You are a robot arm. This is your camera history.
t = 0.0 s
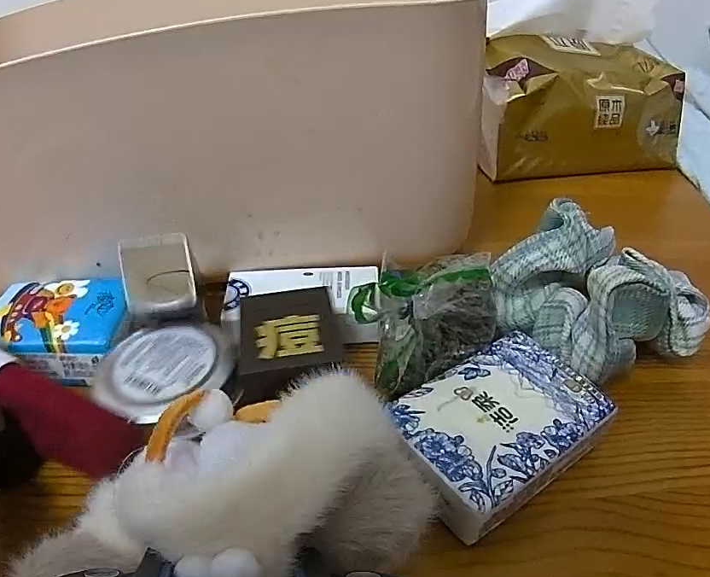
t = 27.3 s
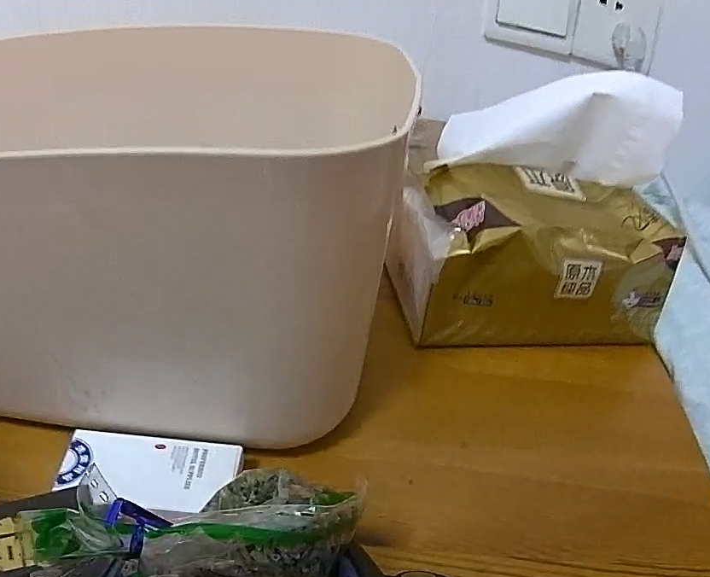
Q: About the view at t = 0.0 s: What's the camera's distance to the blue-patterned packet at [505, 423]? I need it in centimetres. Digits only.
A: 17.5
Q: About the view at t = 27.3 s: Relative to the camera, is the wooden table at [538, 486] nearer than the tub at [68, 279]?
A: nope
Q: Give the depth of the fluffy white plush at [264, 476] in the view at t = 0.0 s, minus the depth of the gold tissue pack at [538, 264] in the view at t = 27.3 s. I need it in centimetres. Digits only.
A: -15.2
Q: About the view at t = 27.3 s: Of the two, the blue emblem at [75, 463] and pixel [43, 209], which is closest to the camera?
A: pixel [43, 209]
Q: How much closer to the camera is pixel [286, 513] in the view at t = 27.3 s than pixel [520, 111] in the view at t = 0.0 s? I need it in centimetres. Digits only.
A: 20.8
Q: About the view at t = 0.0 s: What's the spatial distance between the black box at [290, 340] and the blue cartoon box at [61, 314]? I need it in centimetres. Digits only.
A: 9.4
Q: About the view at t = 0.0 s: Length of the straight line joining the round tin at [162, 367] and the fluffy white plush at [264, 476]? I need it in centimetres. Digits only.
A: 10.3
